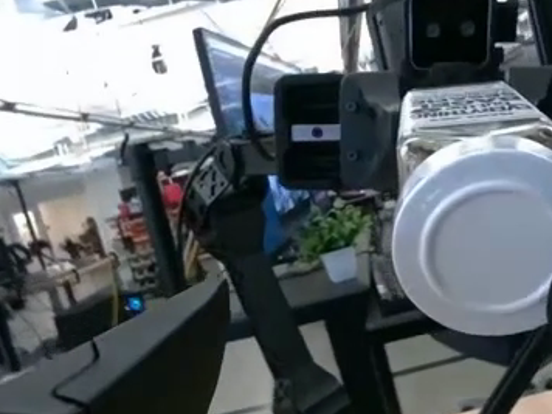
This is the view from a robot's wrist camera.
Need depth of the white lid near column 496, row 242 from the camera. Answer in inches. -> 3.9 inches
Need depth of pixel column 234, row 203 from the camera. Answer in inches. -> 22.4 inches
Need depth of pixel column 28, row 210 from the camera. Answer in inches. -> 191.7 inches
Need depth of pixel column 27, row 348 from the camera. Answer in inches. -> 174.1 inches
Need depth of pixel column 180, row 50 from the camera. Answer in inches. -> 179.3 inches
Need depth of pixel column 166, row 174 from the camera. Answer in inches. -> 44.2 inches
